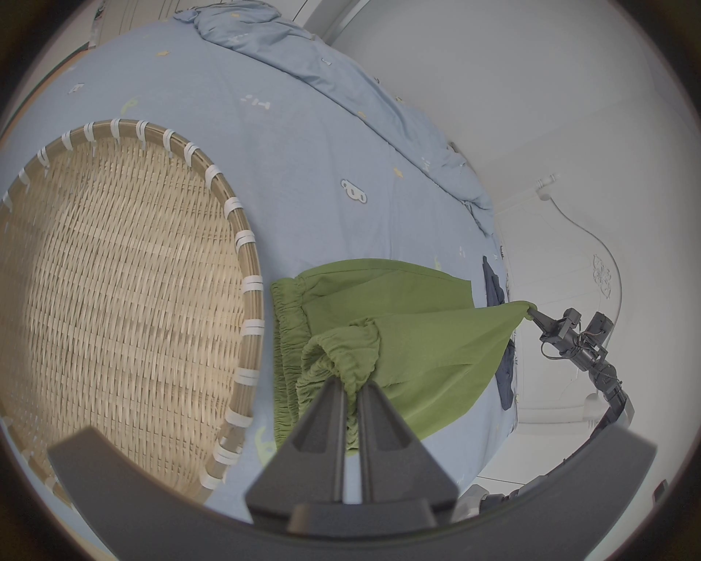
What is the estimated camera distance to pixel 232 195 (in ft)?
0.35

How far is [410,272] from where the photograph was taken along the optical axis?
297mm

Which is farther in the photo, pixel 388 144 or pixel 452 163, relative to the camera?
pixel 452 163

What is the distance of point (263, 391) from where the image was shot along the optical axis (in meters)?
0.15

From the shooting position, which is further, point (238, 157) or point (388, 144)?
point (388, 144)

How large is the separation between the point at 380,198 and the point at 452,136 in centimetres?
151.8

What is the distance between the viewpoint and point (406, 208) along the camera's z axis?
37.3cm

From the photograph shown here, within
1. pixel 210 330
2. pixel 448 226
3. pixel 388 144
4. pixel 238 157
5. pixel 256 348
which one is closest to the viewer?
pixel 256 348

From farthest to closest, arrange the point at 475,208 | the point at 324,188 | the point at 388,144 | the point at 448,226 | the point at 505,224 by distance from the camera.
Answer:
the point at 505,224, the point at 475,208, the point at 448,226, the point at 388,144, the point at 324,188

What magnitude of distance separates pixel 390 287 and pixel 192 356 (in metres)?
0.23

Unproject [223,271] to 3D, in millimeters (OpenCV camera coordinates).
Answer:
(-100, -7, 131)

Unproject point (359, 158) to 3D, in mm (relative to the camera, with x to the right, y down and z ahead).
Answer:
(17, -235, 323)

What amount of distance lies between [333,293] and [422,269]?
0.644 ft

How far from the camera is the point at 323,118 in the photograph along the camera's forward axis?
29.5cm

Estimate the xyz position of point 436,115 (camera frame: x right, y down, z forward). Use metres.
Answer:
(0.643, -1.237, 1.042)

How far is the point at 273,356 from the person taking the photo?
0.16 metres

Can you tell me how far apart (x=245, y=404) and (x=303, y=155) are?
30.0 centimetres

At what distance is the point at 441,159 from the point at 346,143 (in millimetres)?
400

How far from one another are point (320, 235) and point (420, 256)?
0.708 ft

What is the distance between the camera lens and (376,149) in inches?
14.72

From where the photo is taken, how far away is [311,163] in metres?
0.25

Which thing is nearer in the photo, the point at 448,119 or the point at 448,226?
the point at 448,226

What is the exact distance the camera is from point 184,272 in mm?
118
